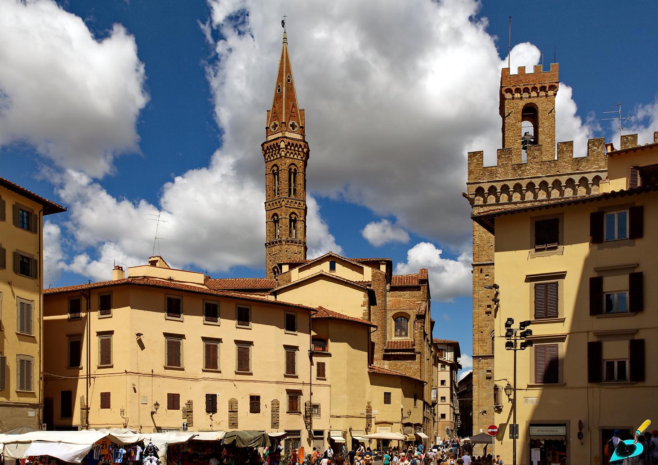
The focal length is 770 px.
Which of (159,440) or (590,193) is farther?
(590,193)

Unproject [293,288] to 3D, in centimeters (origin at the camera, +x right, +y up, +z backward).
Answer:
(-277, -437, -6009)

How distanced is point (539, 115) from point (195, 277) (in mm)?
27166

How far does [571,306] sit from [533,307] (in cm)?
172

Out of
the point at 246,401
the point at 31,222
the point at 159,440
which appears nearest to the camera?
the point at 159,440

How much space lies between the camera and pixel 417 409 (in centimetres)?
6266

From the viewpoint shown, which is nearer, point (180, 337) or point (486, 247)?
point (180, 337)

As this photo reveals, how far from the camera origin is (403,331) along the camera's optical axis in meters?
68.9

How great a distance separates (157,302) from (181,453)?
9.92 metres

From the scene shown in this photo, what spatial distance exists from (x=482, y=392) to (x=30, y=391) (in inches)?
1067

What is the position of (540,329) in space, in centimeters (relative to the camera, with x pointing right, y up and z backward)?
(942, -435, -3416)

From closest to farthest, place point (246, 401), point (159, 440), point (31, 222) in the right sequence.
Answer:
point (159, 440), point (31, 222), point (246, 401)

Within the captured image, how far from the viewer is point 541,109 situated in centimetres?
5588

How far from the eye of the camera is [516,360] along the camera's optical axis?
107 ft

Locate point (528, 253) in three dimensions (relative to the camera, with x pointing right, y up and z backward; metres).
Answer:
(9.18, -0.97, -35.28)

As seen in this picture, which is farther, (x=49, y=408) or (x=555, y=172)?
(x=555, y=172)

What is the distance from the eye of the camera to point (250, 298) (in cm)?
4666

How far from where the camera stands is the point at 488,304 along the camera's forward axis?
50.7 m

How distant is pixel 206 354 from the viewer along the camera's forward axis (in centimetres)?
4438

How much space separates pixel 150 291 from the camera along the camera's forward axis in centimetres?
4212

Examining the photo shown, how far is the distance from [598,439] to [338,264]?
34.6m

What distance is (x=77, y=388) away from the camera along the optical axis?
4150 centimetres

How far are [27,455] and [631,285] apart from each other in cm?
2424
